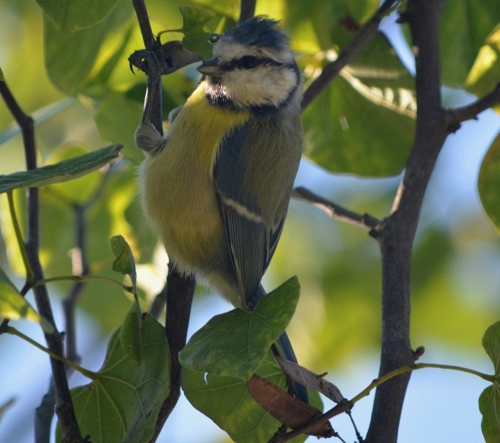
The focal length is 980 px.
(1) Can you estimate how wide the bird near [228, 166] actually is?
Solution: The width of the bird near [228, 166] is 0.048 metres.
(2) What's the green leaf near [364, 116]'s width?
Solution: The green leaf near [364, 116] is approximately 0.044 metres in width.
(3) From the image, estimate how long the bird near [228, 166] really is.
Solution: At its longest, the bird near [228, 166] measures roughly 0.114 metres.
